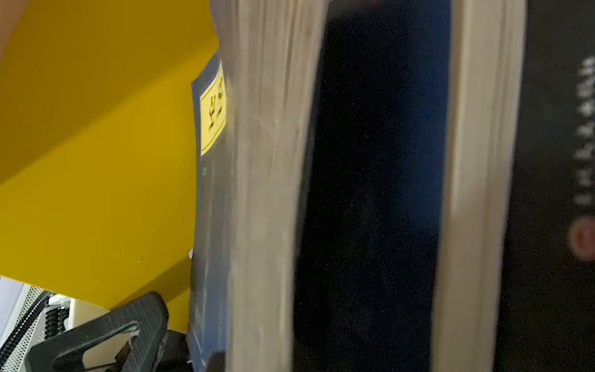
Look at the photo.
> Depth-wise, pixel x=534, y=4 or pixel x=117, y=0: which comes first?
pixel x=534, y=4
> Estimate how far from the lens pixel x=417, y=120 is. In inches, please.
3.9 inches
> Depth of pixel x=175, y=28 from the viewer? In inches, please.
10.0 inches
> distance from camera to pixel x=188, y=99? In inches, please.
10.0 inches
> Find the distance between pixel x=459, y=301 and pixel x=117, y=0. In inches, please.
9.1 inches
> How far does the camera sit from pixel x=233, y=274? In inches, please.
3.2 inches
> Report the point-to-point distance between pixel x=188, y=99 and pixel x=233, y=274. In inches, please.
7.5 inches
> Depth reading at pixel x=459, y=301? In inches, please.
3.5 inches
